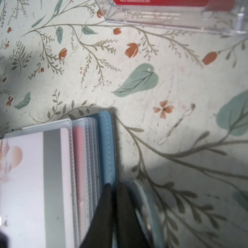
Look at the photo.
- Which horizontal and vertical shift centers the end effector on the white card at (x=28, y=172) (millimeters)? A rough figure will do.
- 56 mm to the left, then 1 mm up.
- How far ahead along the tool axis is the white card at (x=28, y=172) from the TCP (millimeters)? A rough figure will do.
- Around 13 mm.
